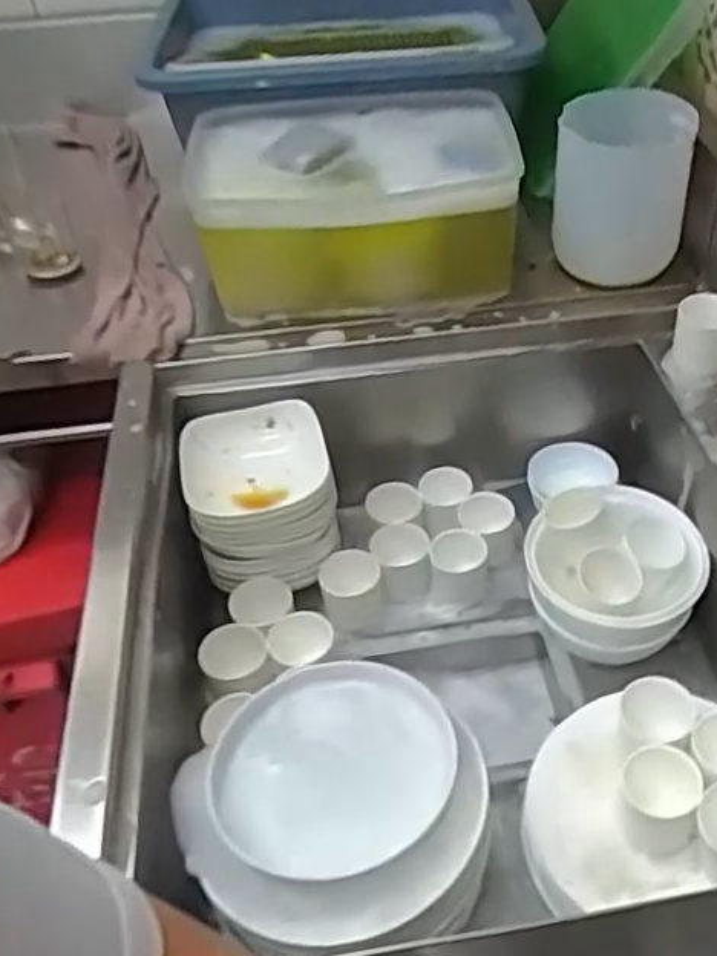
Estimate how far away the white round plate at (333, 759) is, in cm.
71.4
